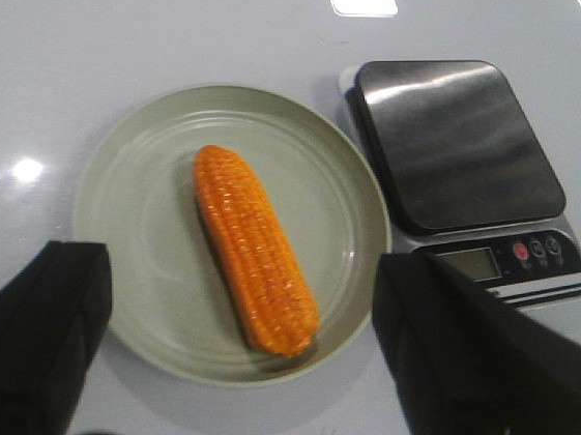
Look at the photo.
A grasp on the cob at <276, 306> requires a jaw opening of about 4.0 cm.
Lengthwise, the cob at <276, 306> comes in at around 13.2 cm.
The scale at <473, 194> lies at a distance from the plate at <136, 204> of about 22.5 cm.
